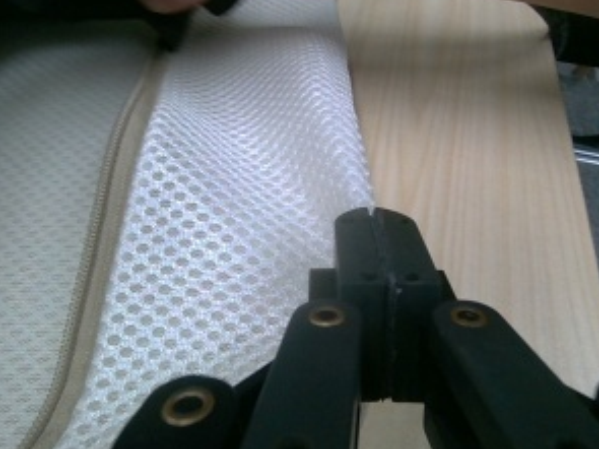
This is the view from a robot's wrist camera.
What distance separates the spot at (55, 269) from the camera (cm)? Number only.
14
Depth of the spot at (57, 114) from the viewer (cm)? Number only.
18
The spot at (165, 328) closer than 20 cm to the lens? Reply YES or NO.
YES
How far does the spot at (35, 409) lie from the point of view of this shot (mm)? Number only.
106
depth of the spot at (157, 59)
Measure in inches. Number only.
8
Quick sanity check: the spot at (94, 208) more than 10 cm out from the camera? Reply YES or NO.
YES
